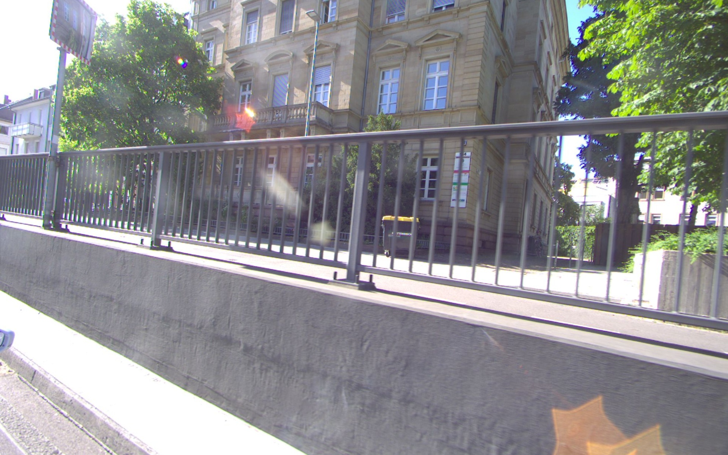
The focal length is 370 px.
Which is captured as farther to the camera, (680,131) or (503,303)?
(503,303)

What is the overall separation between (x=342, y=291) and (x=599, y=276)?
8.93 meters

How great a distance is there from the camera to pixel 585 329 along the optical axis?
483cm

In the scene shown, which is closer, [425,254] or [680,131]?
[680,131]

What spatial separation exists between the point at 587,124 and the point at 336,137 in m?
1.50

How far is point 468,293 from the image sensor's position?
6807 millimetres

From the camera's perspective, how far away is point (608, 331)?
4710 mm

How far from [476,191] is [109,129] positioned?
19193 mm

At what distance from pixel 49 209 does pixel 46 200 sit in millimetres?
108

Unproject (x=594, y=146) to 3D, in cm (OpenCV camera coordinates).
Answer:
(114, -44, 186)

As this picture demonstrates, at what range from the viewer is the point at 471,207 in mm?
16205

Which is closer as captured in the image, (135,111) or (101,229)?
(101,229)

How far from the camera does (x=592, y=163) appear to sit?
1.87 meters

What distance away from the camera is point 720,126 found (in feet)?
5.26

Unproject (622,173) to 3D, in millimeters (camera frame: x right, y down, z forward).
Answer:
(1234, -298, 1797)

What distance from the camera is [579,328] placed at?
4.93m

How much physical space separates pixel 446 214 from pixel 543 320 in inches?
451

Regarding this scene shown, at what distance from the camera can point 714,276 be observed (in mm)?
5702

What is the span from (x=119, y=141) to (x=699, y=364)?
25.0 metres

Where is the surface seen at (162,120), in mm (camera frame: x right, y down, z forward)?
(-10201, -5660, 18819)

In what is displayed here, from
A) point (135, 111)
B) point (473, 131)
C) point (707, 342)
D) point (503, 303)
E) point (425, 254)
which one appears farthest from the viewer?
point (135, 111)

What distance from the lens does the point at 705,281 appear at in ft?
18.9

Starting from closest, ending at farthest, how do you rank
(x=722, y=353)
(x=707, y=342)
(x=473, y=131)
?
(x=473, y=131) < (x=722, y=353) < (x=707, y=342)
